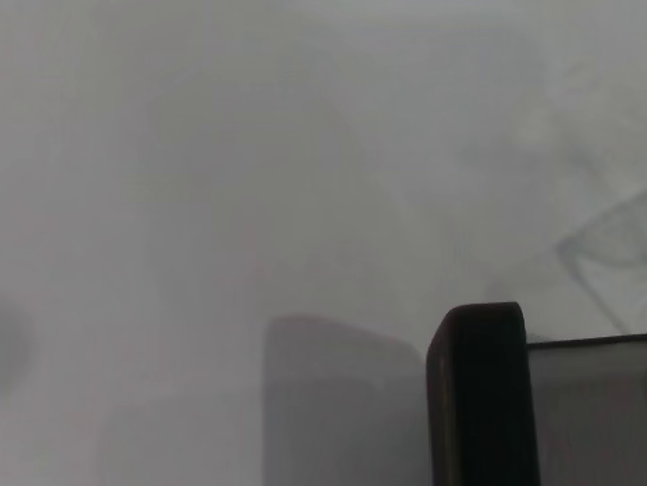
Q1. How far does the camera sit from pixel 57,48, in inches?
A1. I'd estimate 11.4 inches.

Q2. Distance of pixel 277,31 from the lens, in inches?
A2. About 12.0 inches from the camera.

Q3. I'd like the distance from the camera to pixel 217,343. Use inches.
A3. Estimated at 10.6 inches.

Q4. Pixel 53,202 — depth, in inches?
A4. The camera is 10.8 inches from pixel 53,202.

Q5. Tell me how far it is between pixel 57,48 and pixel 329,227. Use inches.
A5. Roughly 4.4 inches.

Q6. What distance separates pixel 480,128 from pixel 277,31, in inches?
A6. Approximately 3.2 inches.

